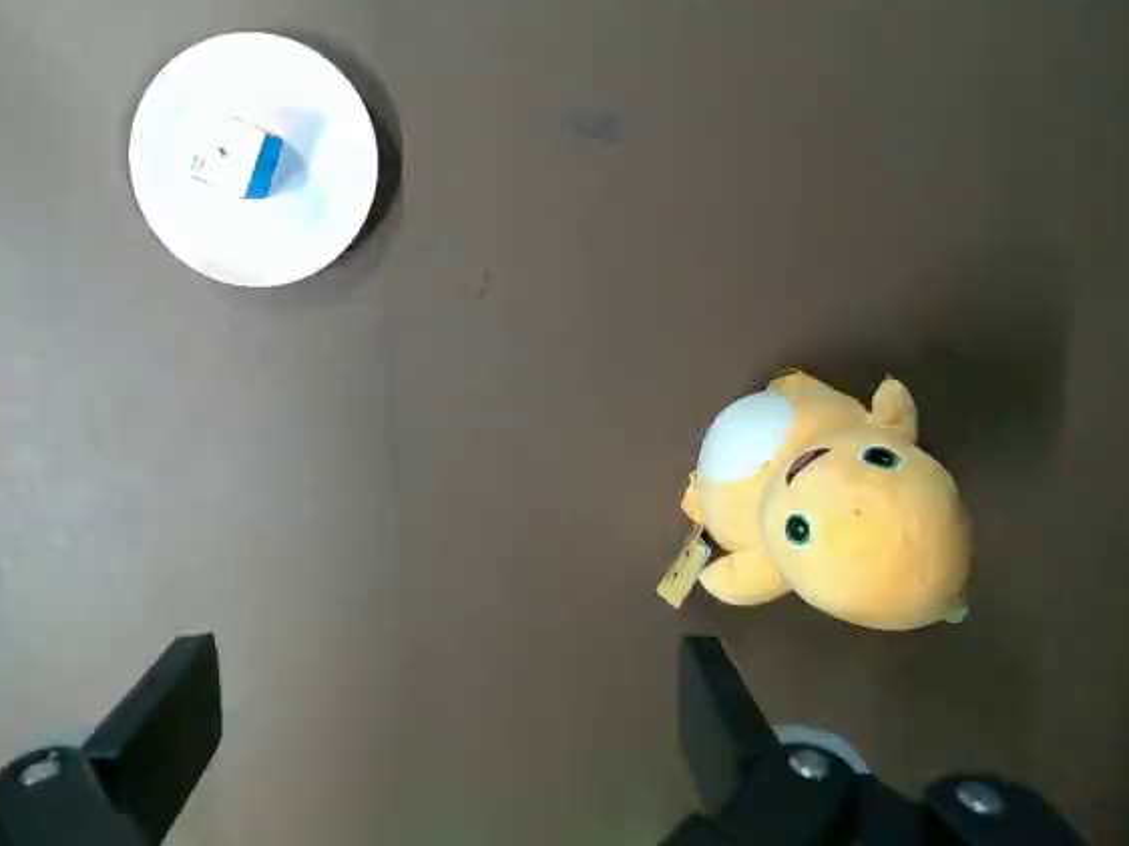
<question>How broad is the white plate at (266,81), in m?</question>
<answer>Looks like 0.183 metres.</answer>
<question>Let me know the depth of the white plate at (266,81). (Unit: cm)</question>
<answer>The camera is 57.3 centimetres from the white plate at (266,81).</answer>
